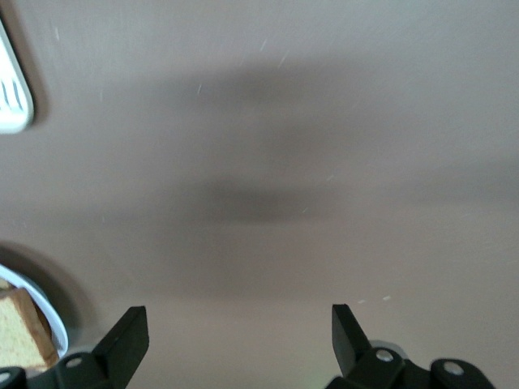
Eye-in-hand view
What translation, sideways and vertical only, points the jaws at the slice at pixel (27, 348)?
31.6 centimeters left / 18.6 centimeters down.
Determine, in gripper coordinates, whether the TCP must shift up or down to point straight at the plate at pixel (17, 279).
Down.
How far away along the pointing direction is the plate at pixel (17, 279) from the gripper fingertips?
22.9 centimeters.
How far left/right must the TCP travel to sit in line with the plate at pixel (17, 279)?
29.9 centimeters left.
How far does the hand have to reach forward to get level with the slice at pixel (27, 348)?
25.8 centimeters.
